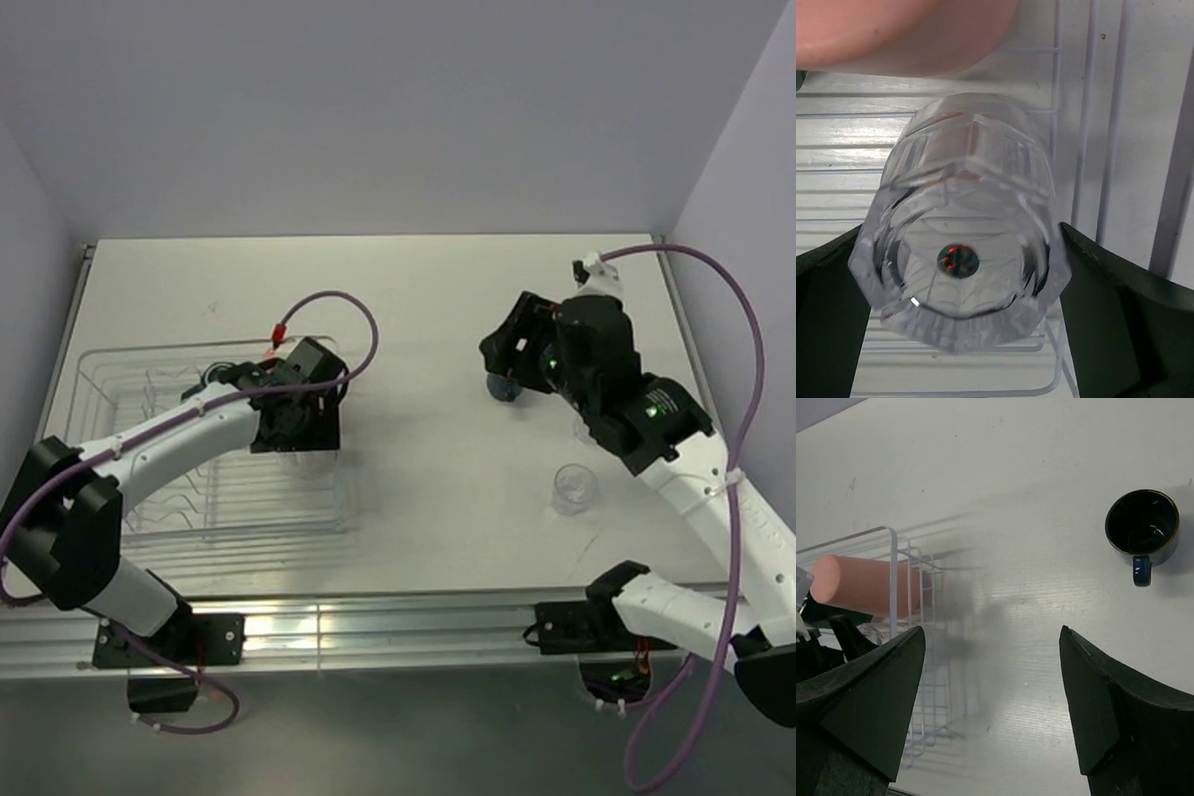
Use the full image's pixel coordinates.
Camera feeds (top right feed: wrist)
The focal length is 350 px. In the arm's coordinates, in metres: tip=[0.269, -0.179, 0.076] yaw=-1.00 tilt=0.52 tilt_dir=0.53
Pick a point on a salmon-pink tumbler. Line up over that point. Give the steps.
Salmon-pink tumbler: pixel (859, 16)
Where the gripper would land: (968, 227)
Offset right in the image ≈ -0.011 m
Offset up in the image ≈ 0.074 m
Image right, in the arm's axes = (cos(yaw), sin(yaw)) = (cos(-1.00), sin(-1.00)) = (0.540, -0.841)
Image up, in the arm's axes = (-sin(yaw), cos(yaw)) = (0.841, 0.540)
Move = offset right × image right + offset up × image up = -0.011 × (0.540, -0.841) + 0.074 × (0.841, 0.540) = (0.056, 0.049) m
Goal = tip + move = (0.269, -0.179) + (0.056, 0.049) = (0.325, -0.130) m
Length of the move = √(0.056² + 0.049²) = 0.074 m
Lined up to begin with (within 0.02 m)? 0.074 ≥ 0.02, so no
